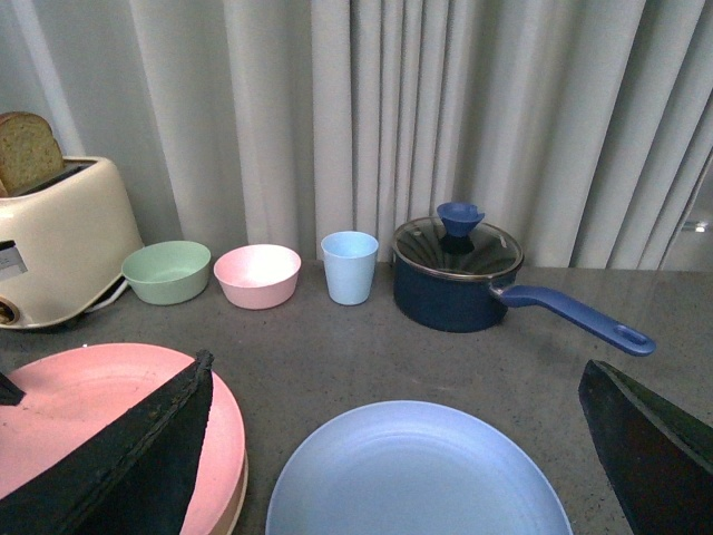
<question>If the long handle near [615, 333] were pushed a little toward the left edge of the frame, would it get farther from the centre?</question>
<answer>No.</answer>
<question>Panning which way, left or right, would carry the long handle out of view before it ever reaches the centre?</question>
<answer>Left.</answer>
